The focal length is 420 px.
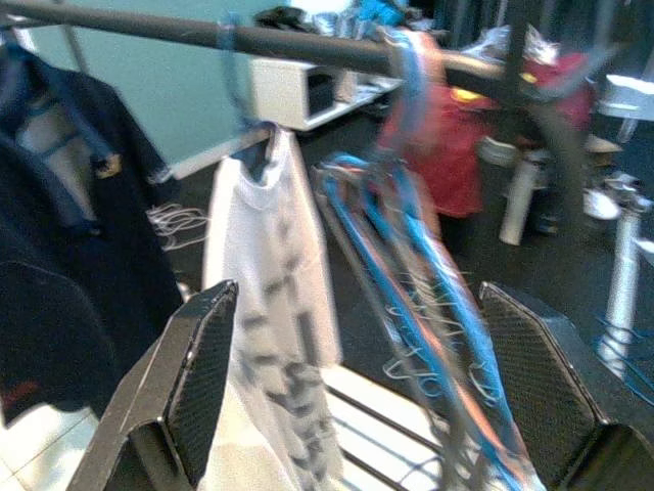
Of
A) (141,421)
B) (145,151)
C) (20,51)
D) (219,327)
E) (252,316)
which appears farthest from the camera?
(145,151)

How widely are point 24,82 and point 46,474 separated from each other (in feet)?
2.915

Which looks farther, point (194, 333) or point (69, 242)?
point (69, 242)

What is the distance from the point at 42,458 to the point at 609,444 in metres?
1.234

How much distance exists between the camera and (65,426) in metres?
1.011

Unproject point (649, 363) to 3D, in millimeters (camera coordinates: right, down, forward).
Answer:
(843, 322, 1075)

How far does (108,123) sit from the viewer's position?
2.016ft

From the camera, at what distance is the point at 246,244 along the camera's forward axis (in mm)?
339

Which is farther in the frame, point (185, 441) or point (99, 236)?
point (99, 236)

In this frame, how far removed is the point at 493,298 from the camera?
0.106 metres

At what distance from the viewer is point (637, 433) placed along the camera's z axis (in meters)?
0.065

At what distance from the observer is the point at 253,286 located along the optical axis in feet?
1.161

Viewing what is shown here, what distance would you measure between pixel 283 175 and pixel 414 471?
0.776 metres

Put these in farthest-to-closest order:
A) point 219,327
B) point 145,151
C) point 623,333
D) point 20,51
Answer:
point 623,333, point 145,151, point 20,51, point 219,327

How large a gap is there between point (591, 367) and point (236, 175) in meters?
0.281

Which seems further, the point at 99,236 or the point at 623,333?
the point at 623,333

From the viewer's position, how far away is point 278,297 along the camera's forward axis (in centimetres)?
39.3

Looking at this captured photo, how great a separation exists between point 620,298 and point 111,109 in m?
1.457

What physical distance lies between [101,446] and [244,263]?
27.7cm

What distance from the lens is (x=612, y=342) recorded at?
1130mm

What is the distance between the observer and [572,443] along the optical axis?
7.2 centimetres

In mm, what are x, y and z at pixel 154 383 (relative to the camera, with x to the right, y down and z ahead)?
(-31, 25, 73)

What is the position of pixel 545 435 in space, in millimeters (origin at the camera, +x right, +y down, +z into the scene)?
(43, 38, 81)
